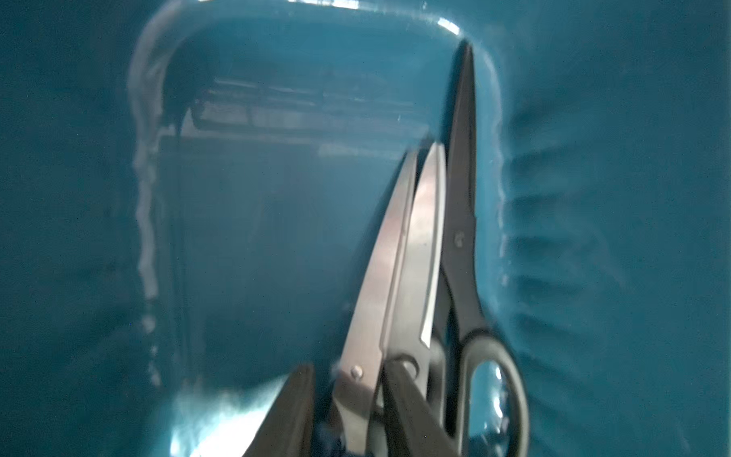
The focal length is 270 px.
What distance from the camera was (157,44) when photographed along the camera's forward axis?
86 mm

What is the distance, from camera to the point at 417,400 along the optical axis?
73 millimetres

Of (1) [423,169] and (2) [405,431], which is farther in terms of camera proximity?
(1) [423,169]

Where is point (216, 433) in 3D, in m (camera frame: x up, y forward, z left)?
(-0.069, 0.096, 0.053)

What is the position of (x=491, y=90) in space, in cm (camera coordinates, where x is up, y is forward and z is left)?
(5.3, 11.2, -5.2)

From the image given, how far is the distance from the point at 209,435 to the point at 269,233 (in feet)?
0.23

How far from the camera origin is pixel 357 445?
0.271ft

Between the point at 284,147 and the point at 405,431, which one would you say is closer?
the point at 405,431

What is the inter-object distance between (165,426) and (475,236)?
0.13 metres

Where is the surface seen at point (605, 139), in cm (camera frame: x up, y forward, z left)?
(2.6, 8.6, -7.5)

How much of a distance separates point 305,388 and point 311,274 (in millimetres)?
40

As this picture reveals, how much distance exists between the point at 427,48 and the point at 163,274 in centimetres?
12.7

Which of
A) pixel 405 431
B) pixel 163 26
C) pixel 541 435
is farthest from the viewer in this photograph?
pixel 541 435

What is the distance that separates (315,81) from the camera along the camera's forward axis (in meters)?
0.10

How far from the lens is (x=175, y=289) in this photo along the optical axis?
9.5 cm

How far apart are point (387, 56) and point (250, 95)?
5.4cm

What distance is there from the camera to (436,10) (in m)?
0.10

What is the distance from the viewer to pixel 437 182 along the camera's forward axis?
3.88 inches

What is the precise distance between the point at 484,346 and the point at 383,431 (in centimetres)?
4.4

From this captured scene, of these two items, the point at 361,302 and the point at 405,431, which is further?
the point at 361,302

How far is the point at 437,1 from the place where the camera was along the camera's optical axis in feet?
0.34

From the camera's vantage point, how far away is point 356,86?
103mm

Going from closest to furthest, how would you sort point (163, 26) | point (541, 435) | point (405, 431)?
point (405, 431) → point (163, 26) → point (541, 435)
